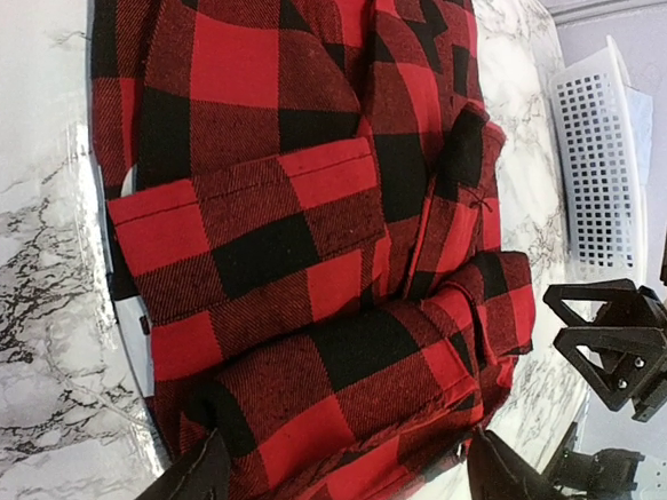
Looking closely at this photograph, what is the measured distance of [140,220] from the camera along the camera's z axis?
10.8 cm

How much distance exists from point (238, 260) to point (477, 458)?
0.306 feet

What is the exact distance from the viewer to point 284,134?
0.495 ft

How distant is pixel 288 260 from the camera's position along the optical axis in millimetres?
137

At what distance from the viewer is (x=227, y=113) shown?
137 mm

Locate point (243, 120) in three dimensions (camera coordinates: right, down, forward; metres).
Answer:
(-0.035, -0.050, 0.141)

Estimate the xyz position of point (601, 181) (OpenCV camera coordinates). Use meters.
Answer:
(0.324, -0.085, 0.386)

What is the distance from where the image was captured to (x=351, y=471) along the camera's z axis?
13.6cm

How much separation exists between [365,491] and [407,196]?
0.441ft

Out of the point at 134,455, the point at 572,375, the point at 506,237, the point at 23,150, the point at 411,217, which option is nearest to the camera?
the point at 23,150

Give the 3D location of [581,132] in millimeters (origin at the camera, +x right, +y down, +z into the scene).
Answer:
(305, -147, 393)

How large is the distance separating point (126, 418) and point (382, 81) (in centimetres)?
18.1

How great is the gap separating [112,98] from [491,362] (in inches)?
9.00

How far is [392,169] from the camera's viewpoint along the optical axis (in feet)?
0.556

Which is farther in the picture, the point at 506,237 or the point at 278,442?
the point at 506,237

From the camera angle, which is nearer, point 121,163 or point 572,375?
point 121,163

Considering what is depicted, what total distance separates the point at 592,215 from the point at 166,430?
49.5 cm

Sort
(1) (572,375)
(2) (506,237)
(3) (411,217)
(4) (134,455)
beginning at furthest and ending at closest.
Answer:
(1) (572,375)
(2) (506,237)
(3) (411,217)
(4) (134,455)

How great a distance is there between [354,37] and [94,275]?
0.540 ft

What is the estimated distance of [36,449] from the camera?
0.094 metres

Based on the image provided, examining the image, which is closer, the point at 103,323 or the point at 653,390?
the point at 103,323

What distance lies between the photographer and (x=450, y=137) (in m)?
0.186

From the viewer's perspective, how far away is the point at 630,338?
0.647 ft
